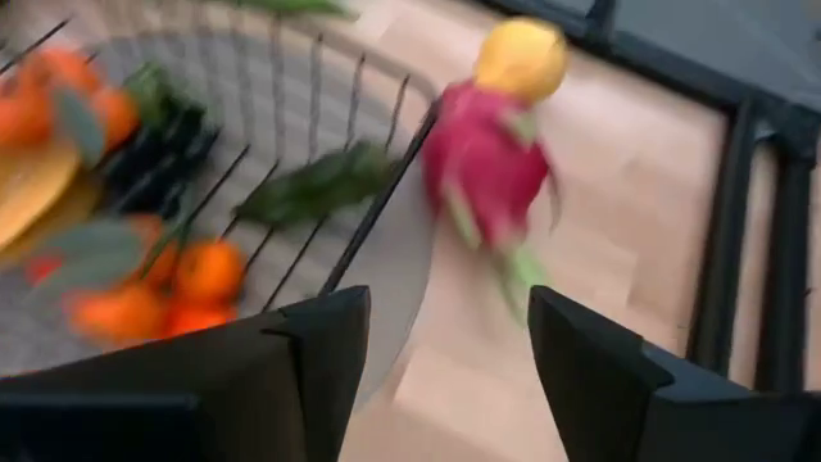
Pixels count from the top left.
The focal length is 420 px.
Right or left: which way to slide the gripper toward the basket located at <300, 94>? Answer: Relative to my fingers, the basket located at <300, 94> is on my left.
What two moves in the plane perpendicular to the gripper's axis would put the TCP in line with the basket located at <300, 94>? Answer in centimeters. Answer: The sideways and vertical offset from the gripper's axis to the basket located at <300, 94> is 10.8 cm to the left and 4.0 cm up.
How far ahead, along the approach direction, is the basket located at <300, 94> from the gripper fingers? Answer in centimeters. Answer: In the pointing direction, the distance still to close between the jaws and the basket located at <300, 94> is 29.8 cm.
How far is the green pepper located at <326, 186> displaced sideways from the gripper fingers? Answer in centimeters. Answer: Compared with the fingertips, the green pepper located at <326, 186> sits off to the side by 6.6 cm to the left.
